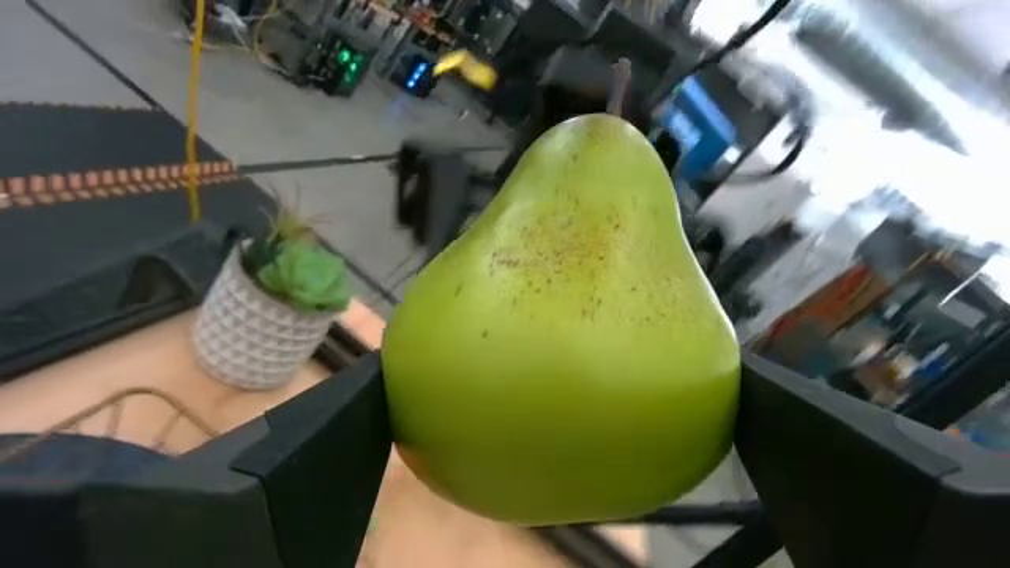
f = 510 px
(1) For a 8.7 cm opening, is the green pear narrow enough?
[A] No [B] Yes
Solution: [B] Yes
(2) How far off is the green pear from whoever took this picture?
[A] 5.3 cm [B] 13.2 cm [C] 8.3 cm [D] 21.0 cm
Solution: [C] 8.3 cm
